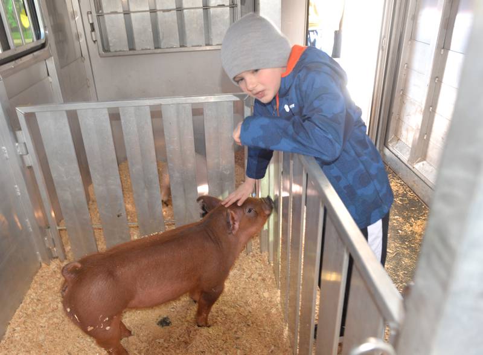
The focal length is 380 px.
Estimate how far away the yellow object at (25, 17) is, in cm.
294.1
